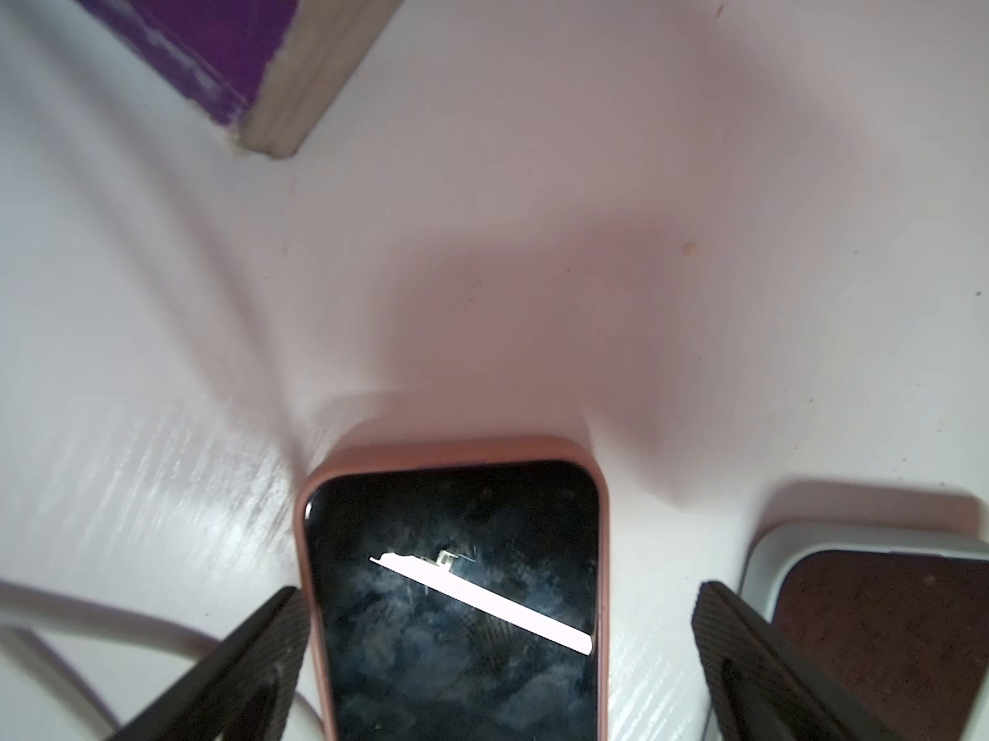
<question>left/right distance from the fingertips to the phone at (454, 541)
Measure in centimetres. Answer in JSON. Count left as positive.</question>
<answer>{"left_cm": 1.2}</answer>
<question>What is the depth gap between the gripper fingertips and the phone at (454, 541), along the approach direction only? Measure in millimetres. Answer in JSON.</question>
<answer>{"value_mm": 10}</answer>
